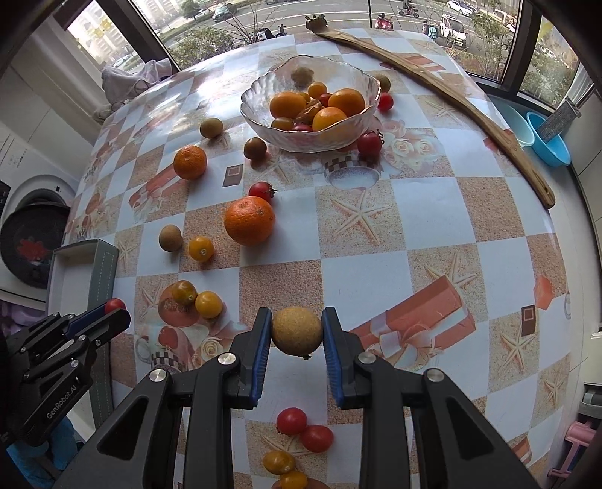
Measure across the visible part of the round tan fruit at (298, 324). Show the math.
Real size ≈ 2.3 cm
Edge pixels: (291, 355), (302, 307)
Apparent size = √((302 − 291)² + (355 − 307)²) = 49 px
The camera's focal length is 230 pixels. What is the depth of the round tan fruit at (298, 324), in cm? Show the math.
Depth = focal length × real size / apparent size = 230 × 2.3 / 49 = 10.8 cm
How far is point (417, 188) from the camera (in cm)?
16.9
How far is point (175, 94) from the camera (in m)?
0.311
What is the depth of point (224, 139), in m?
0.233
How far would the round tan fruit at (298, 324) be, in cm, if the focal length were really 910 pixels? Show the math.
Depth = focal length × real size / apparent size = 910 × 2.3 / 49 = 42.7 cm
